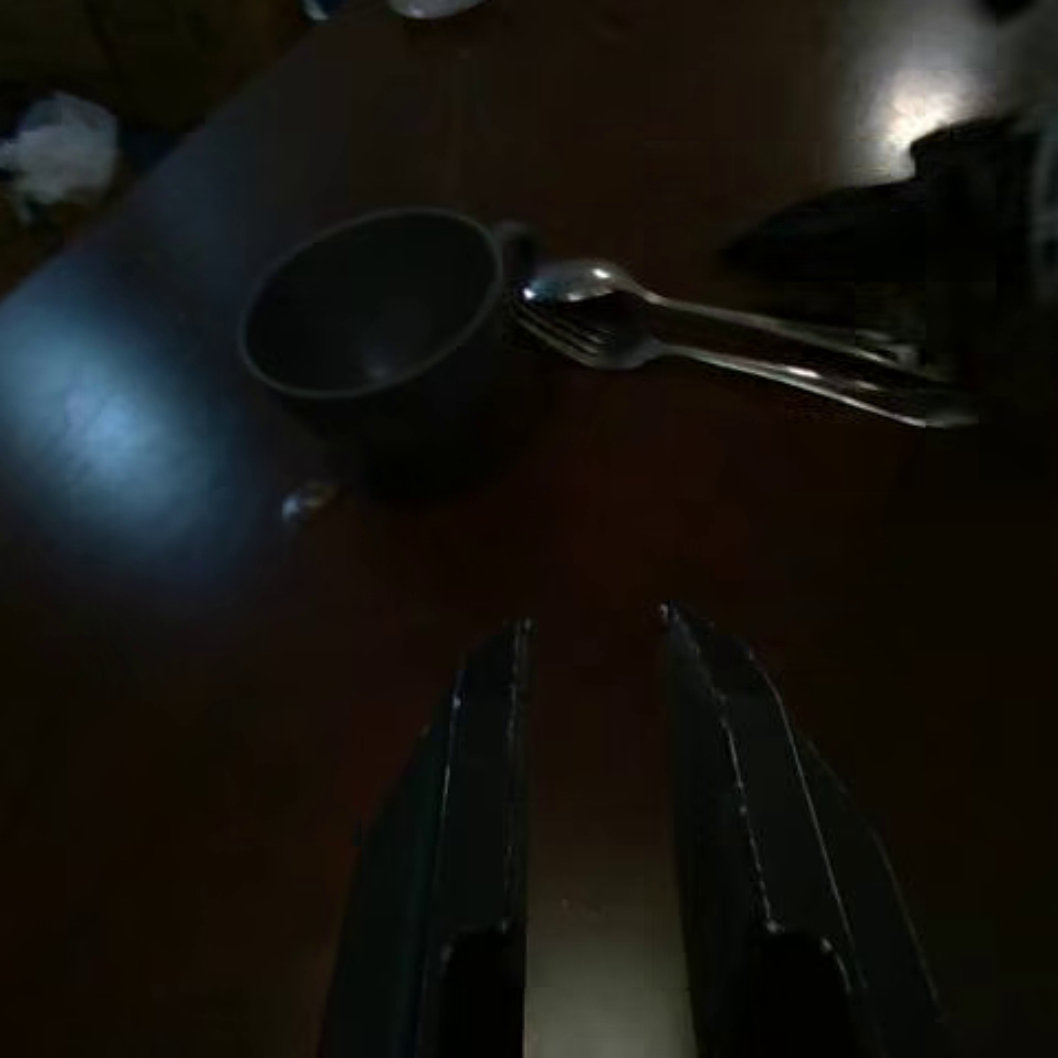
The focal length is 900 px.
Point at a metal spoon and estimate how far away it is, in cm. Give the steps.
Pixel: (618, 342)
Edge pixels: (522, 325), (974, 407)
Size in the image = sqrt((974 - 522)**2 + (407 - 325)**2) = 459 px
Actual size ~ 16.6 cm
Depth = focal length * actual size / size in the image = 900 * 16.6 / 459 = 32.5 cm
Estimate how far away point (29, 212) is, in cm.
129.1
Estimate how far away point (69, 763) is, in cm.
28.5
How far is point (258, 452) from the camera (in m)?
0.353
